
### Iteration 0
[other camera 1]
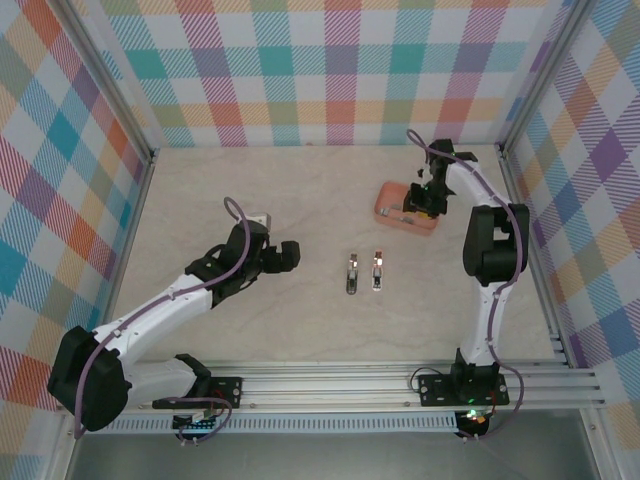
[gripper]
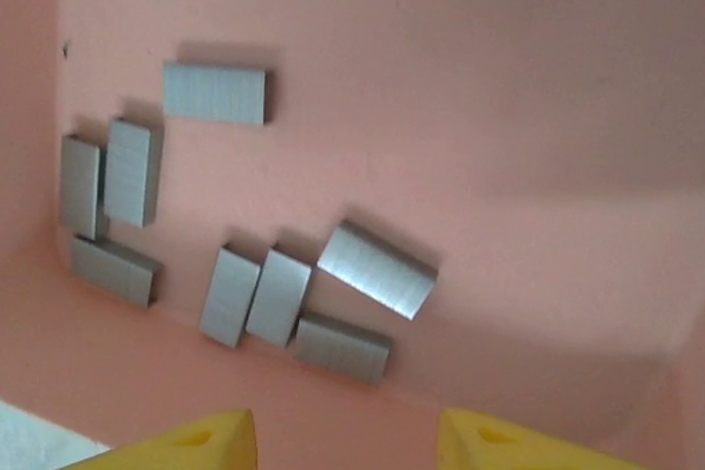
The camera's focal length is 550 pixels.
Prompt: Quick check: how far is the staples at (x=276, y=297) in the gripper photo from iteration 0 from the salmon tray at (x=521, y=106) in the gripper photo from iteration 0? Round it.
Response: That's roughly 0.08 metres.


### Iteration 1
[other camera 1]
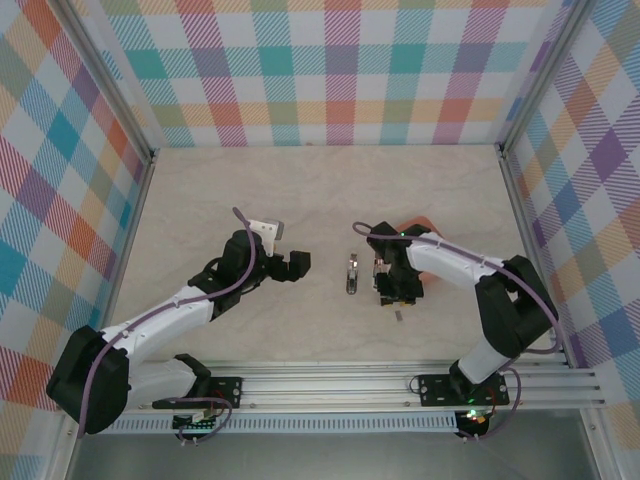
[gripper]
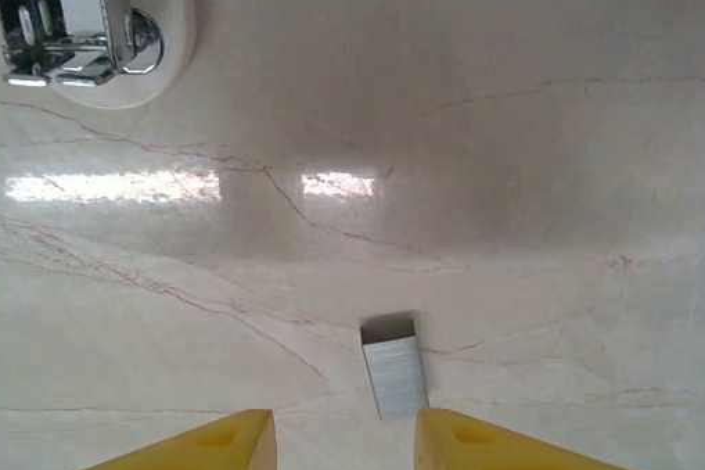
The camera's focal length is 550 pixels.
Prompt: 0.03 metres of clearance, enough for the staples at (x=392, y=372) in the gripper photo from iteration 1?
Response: Yes.

